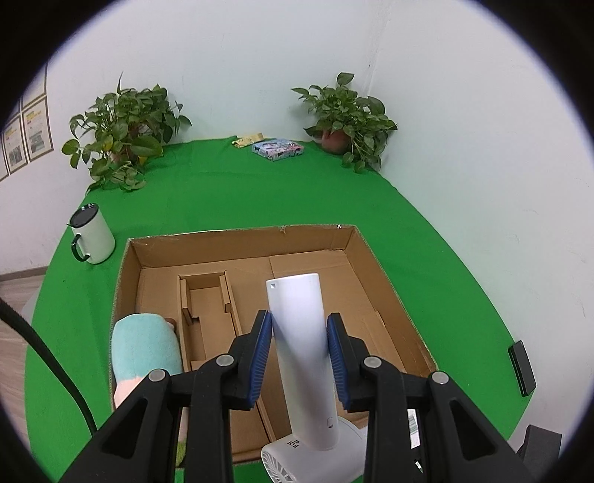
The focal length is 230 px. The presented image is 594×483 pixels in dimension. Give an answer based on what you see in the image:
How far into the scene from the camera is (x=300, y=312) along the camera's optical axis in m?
0.106

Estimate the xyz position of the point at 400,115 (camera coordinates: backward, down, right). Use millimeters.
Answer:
(-778, -611, 442)

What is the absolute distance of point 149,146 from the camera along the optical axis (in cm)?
57.9

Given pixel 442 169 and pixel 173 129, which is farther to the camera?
pixel 173 129

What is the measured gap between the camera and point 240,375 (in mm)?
69

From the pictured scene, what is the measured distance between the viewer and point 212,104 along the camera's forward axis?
836 millimetres

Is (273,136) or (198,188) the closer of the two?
(198,188)

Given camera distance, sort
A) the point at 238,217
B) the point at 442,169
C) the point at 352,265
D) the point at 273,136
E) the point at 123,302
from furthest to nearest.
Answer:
the point at 273,136
the point at 442,169
the point at 238,217
the point at 352,265
the point at 123,302

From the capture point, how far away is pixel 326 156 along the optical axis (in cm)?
97.1

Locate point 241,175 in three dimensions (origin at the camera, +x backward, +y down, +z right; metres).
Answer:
(-0.700, -0.264, -0.186)

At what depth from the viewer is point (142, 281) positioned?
0.353 m

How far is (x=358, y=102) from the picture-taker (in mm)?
818

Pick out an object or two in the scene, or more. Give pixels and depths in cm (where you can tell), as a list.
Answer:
- green counter [223,193]: 60.9 cm
- small white handheld fan [301,349]: 10.4 cm
- cardboard box [241,242]: 41.1 cm
- small colourful box [277,149]: 84.7 cm
- white mug [91,234]
- narrow cardboard divider [206,297]: 33.1 cm

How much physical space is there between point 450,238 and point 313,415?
2.554ft

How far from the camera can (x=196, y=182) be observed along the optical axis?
63.5 cm

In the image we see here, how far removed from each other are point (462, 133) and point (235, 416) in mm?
920

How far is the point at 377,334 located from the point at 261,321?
33.0 cm

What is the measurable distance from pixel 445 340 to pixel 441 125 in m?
0.712
